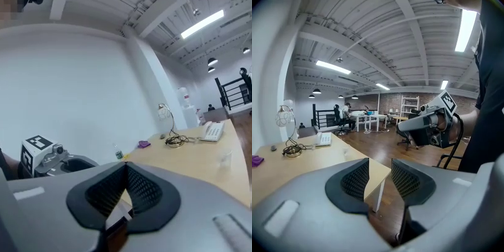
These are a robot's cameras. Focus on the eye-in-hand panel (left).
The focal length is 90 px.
Which has more distance from the camera: the spot at [93, 45] or the spot at [185, 147]?
A) the spot at [185, 147]
B) the spot at [93, 45]
Answer: B) the spot at [93, 45]
For this photo, is the spot at [70, 47] or the spot at [202, 155] closer to the camera?
A) the spot at [202, 155]
B) the spot at [70, 47]
Answer: A) the spot at [202, 155]
what is the distance from camera to the spot at [178, 91] minus the distance to the spot at [98, 59]
A) 1.229 meters
B) 0.552 meters
C) 0.370 meters
D) 0.824 meters
Answer: D) 0.824 meters
